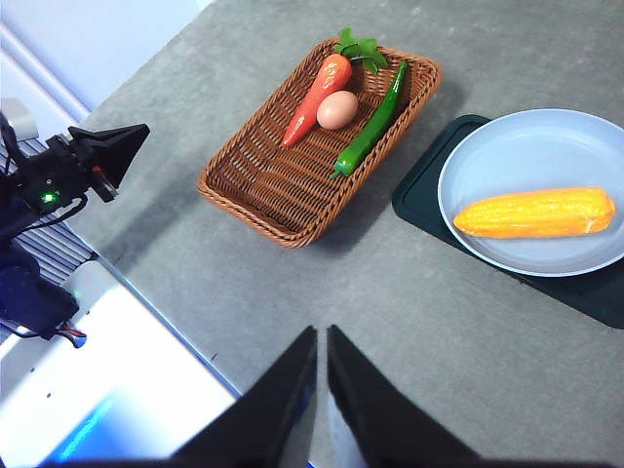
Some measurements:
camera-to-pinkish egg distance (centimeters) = 55.0
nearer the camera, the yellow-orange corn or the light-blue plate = yellow-orange corn
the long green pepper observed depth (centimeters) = 52.3
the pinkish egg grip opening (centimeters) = 5.0
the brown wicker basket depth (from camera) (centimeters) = 55.7
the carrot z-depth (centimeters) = 56.6
